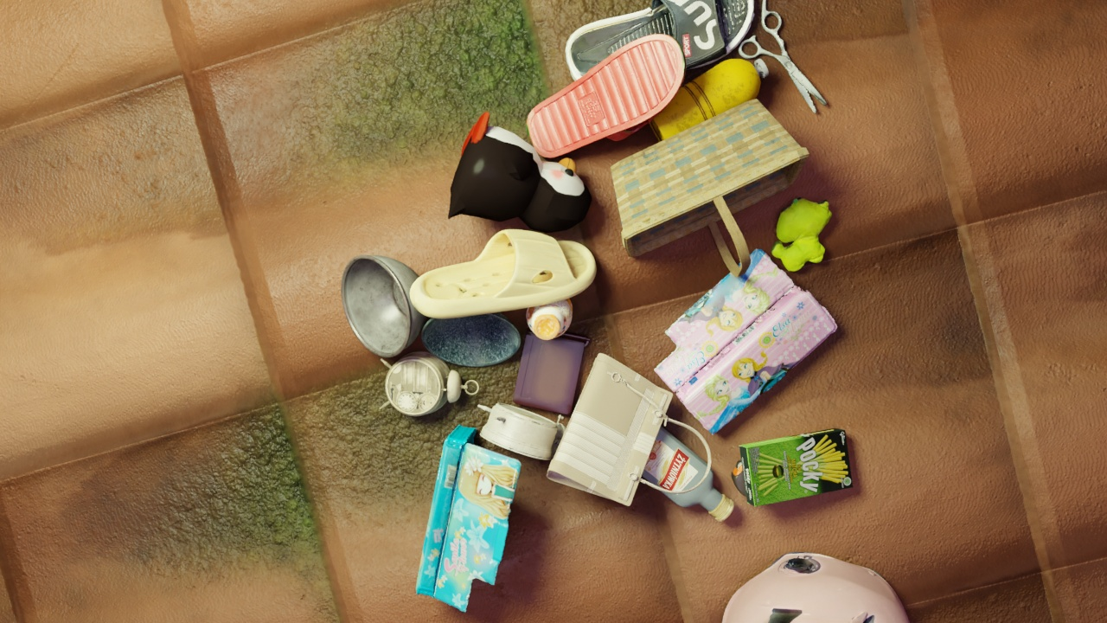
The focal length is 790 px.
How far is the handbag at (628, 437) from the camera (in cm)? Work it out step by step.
Opposite edges: (575, 407), (711, 466)
Actual size ≈ 20.0 cm
Size in the image = sqrt((711 - 575)^2 + (466 - 407)^2) = 148 px
Depth = focal length * actual size / size in the image = 790 * 20.0 / 148 = 106.8 cm
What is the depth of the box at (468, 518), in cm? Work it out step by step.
Opposite edges: (474, 428), (440, 600)
Actual size ≈ 24.1 cm
Size in the image = sqrt((474 - 440)^2 + (600 - 428)^2) = 175 px
Depth = focal length * actual size / size in the image = 790 * 24.1 / 175 = 108.8 cm
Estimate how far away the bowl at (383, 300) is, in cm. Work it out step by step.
Opposite edges: (383, 256), (383, 357)
Actual size ≈ 14.1 cm
Size in the image = 357 - 256 = 101 px
Depth = focal length * actual size / size in the image = 790 * 14.1 / 101 = 110.3 cm
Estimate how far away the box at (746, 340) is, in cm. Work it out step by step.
Opposite edges: (683, 406), (811, 293)
Actual size ≈ 23.4 cm
Size in the image = sqrt((811 - 683)^2 + (406 - 293)^2) = 171 px
Depth = focal length * actual size / size in the image = 790 * 23.4 / 171 = 108.1 cm
